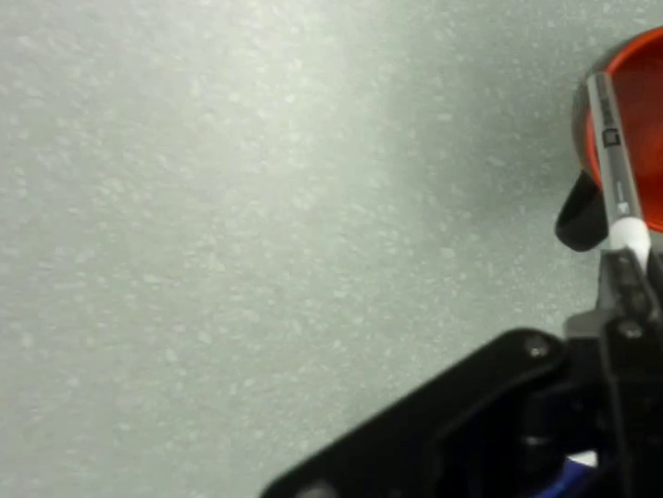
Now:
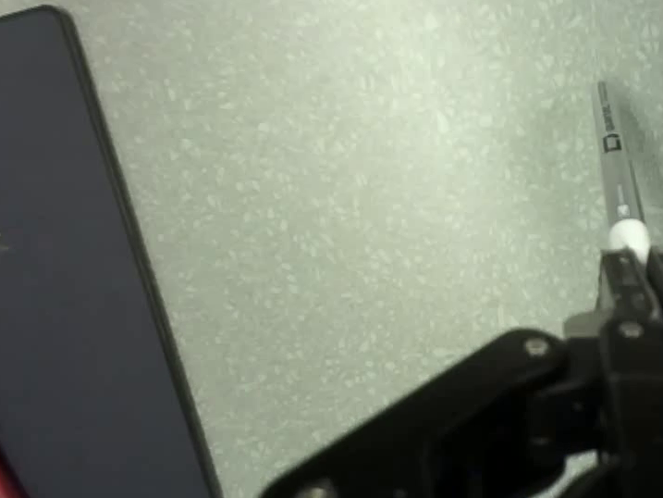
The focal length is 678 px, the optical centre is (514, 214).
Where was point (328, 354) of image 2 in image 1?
[37, 256]
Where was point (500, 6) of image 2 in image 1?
[267, 5]
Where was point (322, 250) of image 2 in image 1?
[53, 164]
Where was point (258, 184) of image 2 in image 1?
[2, 88]
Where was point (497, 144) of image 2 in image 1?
[238, 118]
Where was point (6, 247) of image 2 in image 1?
out of view
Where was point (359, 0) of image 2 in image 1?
out of view
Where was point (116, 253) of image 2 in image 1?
out of view
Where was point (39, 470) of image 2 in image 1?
out of view
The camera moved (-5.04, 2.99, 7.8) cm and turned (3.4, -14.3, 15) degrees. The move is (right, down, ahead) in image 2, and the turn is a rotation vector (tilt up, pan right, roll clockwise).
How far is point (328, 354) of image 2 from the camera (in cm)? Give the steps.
Same point in image 1: (37, 256)
Lens distortion: small
With the camera's turn undone = (37, 256) rotated by (-3.4, 14.3, -15) degrees = (279, 377)
Parallax in x = 279 - 328 = -49 px
Pixels from centre = 279 - 514 = -235 px
Depth = (focal length × move right - pixels from centre × move ahead) / parallax = (678 × (-5.04) - (-235) × 7.8) / (-49) = (-3417.12 - (-1833)) / (-49) = -1584.12 / (-49) = 32.3 cm
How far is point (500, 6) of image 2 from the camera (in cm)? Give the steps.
Same point in image 1: (267, 5)
Lens distortion: small
With the camera's turn undone = (267, 5) rotated by (-3.4, 14.3, -15) degrees = (410, 104)
Parallax in y = 104 - 6 = 98 px
Pixels from centre = 104 - 214 = -110 px
Depth = (focal length × move down - pixels from centre × move ahead) / parallax = (678 × 2.99 - (-110) × 7.8) / 98 = (2027.22 - (-858)) / 98 = 2885.22 / 98 = 29.4 cm
